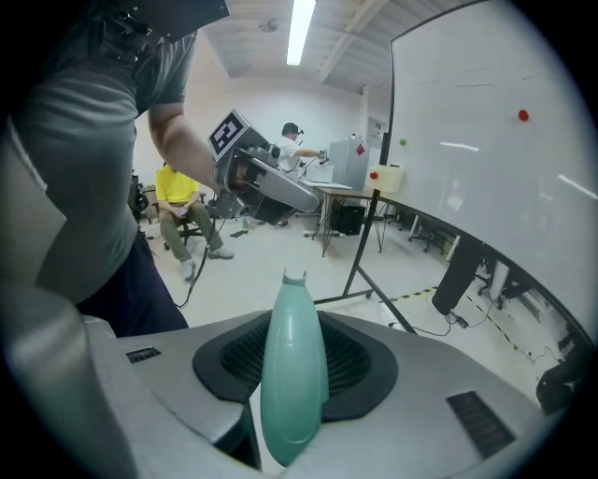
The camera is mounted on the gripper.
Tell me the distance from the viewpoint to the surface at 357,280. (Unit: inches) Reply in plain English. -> From the viewpoint of this photo, the surface at 357,280 is 56.0 inches away.
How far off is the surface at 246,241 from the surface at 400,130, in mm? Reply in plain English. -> The actual distance between the surface at 400,130 and the surface at 246,241 is close to 2052 millimetres.
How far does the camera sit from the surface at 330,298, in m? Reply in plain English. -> Measured from the camera, the surface at 330,298 is 1.057 metres away.
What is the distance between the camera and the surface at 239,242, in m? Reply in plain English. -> From where the picture was taken, the surface at 239,242 is about 2.006 metres away.
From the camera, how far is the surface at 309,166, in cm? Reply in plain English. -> The distance between the lens and the surface at 309,166 is 225.9 centimetres.
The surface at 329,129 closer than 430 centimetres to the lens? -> Yep.
